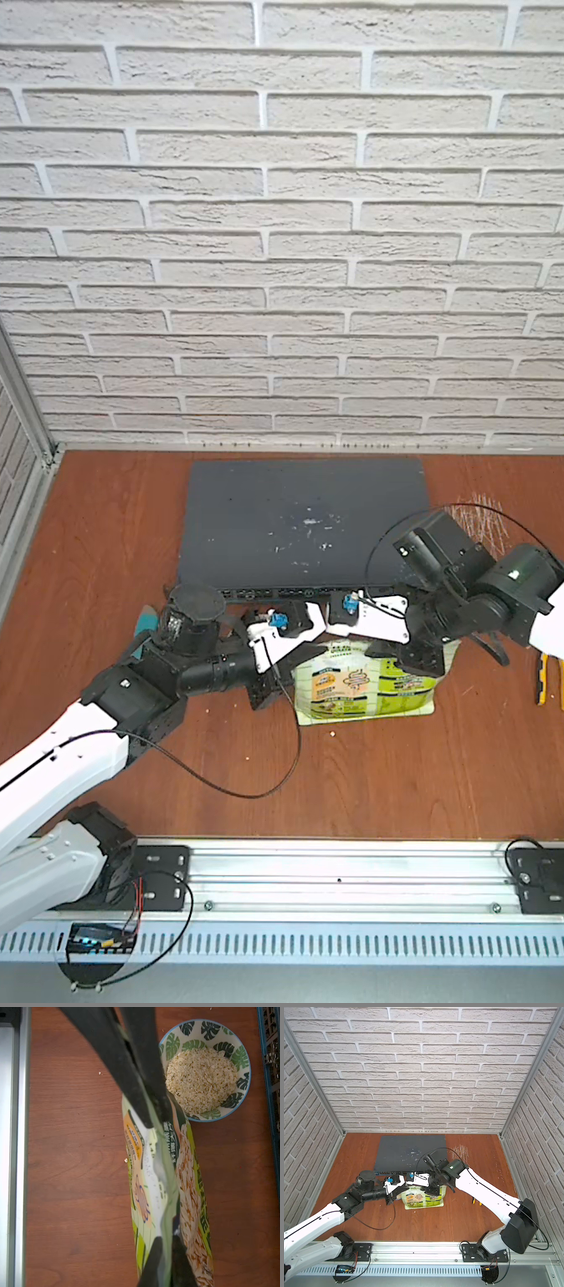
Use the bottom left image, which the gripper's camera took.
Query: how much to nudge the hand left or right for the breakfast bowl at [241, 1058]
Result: 93 millimeters to the right
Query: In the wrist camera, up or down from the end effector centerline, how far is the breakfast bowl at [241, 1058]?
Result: 66 millimeters up
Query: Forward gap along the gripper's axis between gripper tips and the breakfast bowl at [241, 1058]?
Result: 204 millimeters
